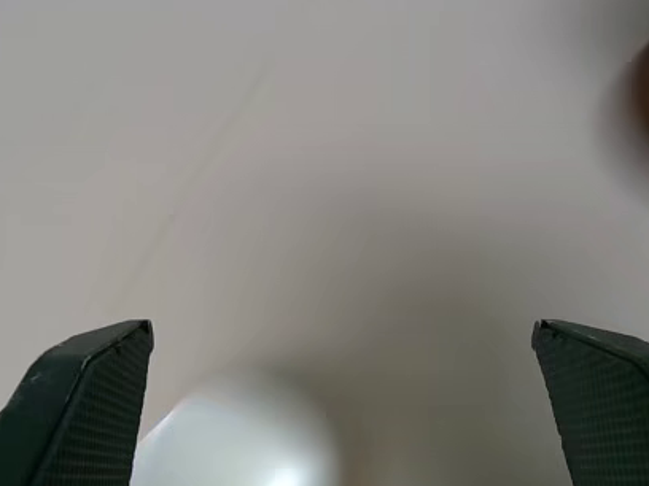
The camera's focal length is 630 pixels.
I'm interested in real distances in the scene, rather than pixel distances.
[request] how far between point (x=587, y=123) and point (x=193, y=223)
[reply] Around 20.7 centimeters, point to point.
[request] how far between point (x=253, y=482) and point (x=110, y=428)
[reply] Around 19.3 centimeters, point to point.
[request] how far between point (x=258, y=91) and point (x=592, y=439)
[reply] Around 33.2 centimeters, point to point.
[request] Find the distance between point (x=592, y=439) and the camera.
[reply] Roughly 8.8 centimeters from the viewpoint.
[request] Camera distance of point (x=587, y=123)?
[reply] It's about 30.6 centimeters away.
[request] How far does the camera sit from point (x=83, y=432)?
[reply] It's about 6.8 centimeters away.
